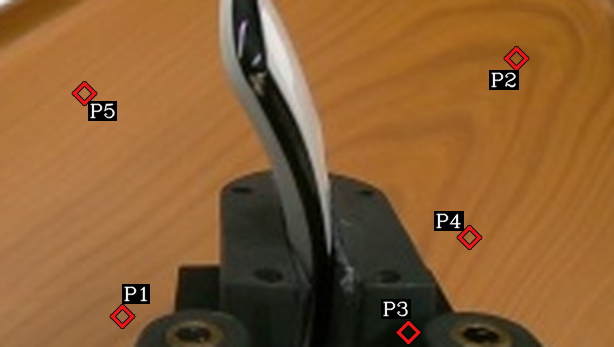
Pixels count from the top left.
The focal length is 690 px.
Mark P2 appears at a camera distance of 30.4 cm.
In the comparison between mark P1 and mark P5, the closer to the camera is mark P1.
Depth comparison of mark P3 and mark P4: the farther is mark P4.
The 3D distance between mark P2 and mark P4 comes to 9.7 cm.
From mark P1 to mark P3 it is 13.0 cm.
